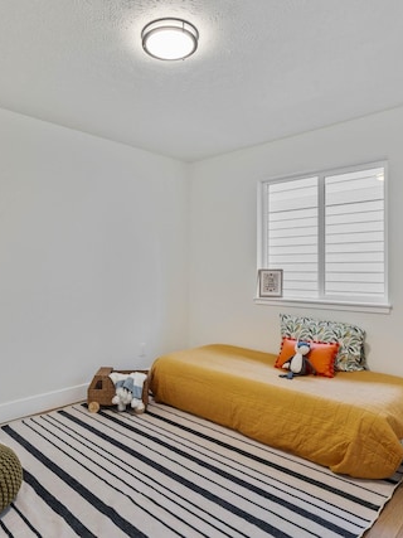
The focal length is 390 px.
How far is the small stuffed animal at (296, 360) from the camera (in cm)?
298.4
